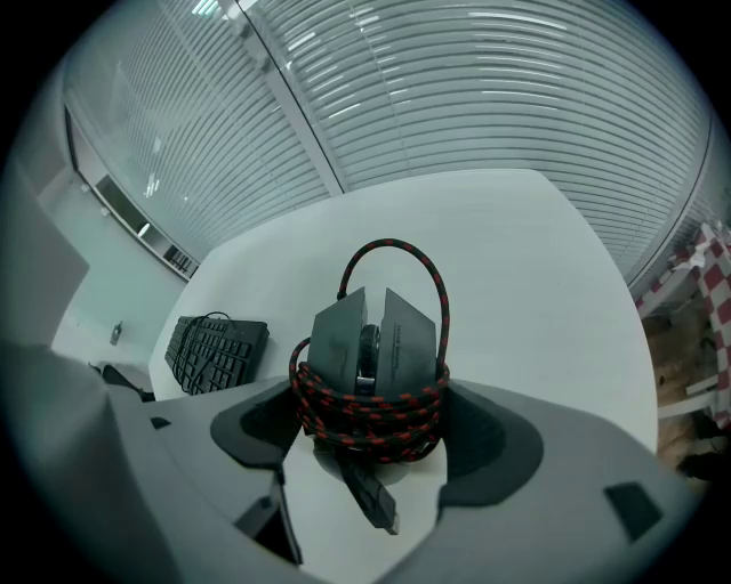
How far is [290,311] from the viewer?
21.6 cm

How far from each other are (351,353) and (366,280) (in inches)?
4.69

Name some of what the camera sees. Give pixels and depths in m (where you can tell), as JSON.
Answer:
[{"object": "plug", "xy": [374, 502]}, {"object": "mouse", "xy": [371, 337], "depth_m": 0.099}, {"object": "red-and-black cable", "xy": [371, 410]}]

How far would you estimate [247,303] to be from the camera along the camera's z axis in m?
0.267

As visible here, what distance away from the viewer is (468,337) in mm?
130

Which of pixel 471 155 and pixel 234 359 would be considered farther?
pixel 471 155

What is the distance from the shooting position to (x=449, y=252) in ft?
0.604

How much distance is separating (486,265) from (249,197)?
2.036 feet

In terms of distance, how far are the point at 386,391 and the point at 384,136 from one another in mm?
424

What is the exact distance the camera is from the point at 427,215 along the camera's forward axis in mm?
231

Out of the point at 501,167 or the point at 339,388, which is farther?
the point at 501,167

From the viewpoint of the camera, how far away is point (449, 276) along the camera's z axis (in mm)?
168

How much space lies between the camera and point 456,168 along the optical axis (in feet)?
0.997

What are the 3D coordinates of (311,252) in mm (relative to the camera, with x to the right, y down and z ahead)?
(-91, -64, 276)

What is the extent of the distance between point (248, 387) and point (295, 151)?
468 millimetres

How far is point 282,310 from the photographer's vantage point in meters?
0.222

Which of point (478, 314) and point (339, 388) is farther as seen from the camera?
point (478, 314)

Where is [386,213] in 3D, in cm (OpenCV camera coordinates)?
(3.3, -12.6, 26.5)
